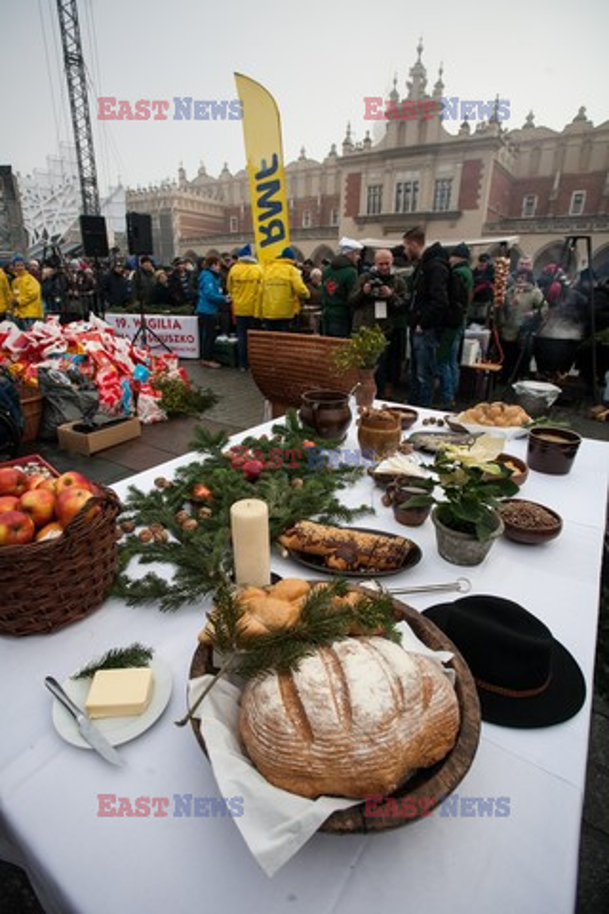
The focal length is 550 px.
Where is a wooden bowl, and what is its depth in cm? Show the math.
Location: (423, 779)
Endpoints: (191, 722), (476, 749)
Size in pixels = sqrt((476 - 191)^2 + (749 - 722)^2) = 286 px
Actual size: about 37.1 cm
Depth = focal length * actual size / size in pixels = 550 * 37.1 / 286 = 71.3 cm
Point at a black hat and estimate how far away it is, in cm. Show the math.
Location: (512, 661)
Endpoints: (453, 602), (571, 716)
Size in pixels = sqrt((571 - 453)^2 + (716 - 602)^2) = 164 px
Actual size: about 29.2 cm
Depth = focal length * actual size / size in pixels = 550 * 29.2 / 164 = 97.9 cm
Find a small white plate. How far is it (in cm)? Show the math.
Location: (113, 724)
Endpoints: (56, 726), (170, 694)
Size in pixels = sqrt((170 - 56)^2 + (726 - 694)^2) = 118 px
Actual size: about 19.8 cm
Depth = focal length * actual size / size in pixels = 550 * 19.8 / 118 = 92.3 cm
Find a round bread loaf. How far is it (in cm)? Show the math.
Location: (349, 720)
Endpoints: (242, 737), (455, 701)
Size in pixels = sqrt((455 - 242)^2 + (737 - 701)^2) = 216 px
Actual size: about 29.1 cm
Depth = focal length * actual size / size in pixels = 550 * 29.1 / 216 = 74.1 cm
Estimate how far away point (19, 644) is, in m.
1.107
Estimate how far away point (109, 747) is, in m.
0.872
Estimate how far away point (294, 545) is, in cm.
135.1
